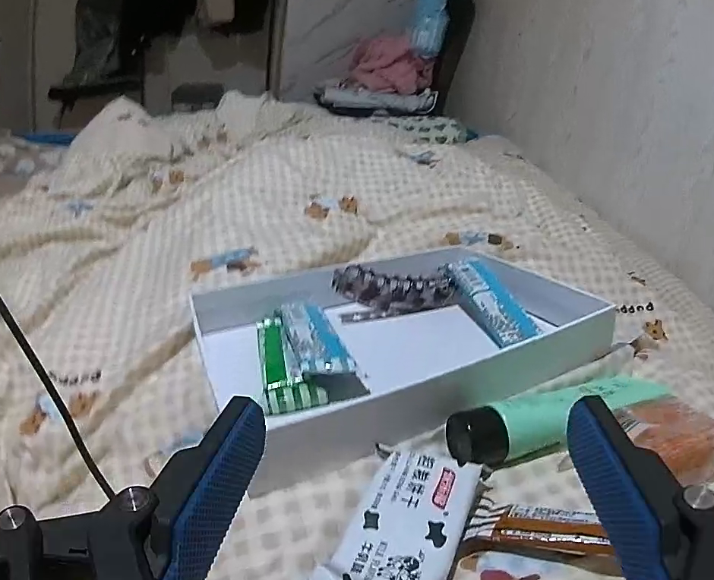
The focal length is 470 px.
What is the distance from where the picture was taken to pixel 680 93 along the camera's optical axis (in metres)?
0.71

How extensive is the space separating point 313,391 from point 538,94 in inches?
48.82

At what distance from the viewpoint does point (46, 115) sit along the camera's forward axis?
2191mm

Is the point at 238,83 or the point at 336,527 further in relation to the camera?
the point at 238,83

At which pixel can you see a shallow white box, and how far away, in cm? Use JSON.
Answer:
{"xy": [426, 397], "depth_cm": 23.2}

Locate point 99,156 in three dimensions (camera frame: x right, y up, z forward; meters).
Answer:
(-0.506, 0.251, 0.780)

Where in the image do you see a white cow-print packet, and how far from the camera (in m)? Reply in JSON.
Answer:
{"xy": [399, 545], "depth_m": 0.168}

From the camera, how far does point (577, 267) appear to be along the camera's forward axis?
1.595 ft

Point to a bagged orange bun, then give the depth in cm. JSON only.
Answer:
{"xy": [680, 434], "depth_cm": 18.7}

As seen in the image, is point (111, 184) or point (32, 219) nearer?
point (32, 219)

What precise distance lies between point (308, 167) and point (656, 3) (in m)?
0.84

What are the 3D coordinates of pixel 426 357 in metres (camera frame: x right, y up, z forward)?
(0.049, -0.048, 0.328)

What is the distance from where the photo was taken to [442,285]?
0.39 meters

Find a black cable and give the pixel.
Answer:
(8,325)

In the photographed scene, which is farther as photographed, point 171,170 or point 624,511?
point 171,170

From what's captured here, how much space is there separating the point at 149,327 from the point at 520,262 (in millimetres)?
387

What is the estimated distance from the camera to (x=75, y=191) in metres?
0.69

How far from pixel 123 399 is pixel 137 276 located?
183mm

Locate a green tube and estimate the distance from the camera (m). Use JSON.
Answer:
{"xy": [547, 420], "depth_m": 0.223}

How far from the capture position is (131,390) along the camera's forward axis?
331 mm

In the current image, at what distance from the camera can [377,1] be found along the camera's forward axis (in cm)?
190.1

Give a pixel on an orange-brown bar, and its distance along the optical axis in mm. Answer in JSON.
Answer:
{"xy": [551, 531], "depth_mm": 165}

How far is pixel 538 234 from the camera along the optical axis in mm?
552
